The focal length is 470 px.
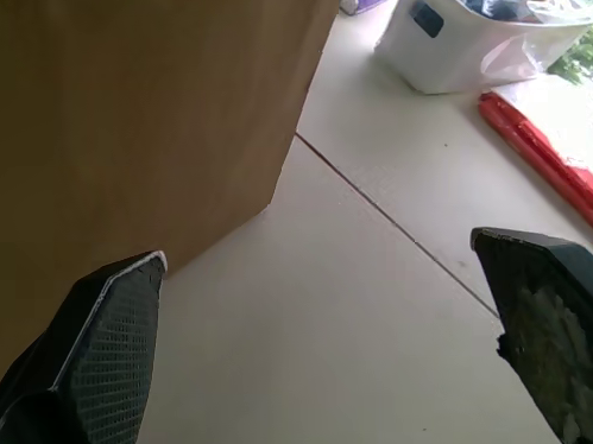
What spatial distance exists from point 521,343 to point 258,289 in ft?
0.595

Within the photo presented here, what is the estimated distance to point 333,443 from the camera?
21.9 cm

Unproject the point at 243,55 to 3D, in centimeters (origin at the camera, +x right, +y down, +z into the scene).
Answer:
(-1.7, -5.3, 14.7)

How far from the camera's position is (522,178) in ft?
1.507

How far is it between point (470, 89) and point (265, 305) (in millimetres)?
368

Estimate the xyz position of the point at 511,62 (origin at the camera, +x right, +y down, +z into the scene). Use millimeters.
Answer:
(222, -165, 492)

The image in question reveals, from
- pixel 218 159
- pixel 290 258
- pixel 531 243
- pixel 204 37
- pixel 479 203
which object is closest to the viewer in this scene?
pixel 531 243

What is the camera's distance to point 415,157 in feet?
1.321

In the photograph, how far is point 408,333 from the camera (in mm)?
282

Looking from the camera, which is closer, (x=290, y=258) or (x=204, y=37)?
(x=204, y=37)

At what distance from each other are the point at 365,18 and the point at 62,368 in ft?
1.802

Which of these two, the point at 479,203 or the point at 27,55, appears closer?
the point at 27,55

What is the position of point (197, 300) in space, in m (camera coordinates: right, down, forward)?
(-0.050, 0.040, 0.234)

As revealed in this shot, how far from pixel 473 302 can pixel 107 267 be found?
28.7 cm

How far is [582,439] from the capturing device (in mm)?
70

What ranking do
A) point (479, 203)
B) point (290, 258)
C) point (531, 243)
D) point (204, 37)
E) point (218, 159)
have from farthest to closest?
point (479, 203) → point (290, 258) → point (218, 159) → point (204, 37) → point (531, 243)

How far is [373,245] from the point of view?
0.316m

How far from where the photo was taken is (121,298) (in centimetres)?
7.9

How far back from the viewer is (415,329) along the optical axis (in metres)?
0.286

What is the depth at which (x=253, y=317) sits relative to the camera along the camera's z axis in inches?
9.57

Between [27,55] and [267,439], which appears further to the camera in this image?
[267,439]

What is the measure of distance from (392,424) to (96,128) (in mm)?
202

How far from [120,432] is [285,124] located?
16.8cm
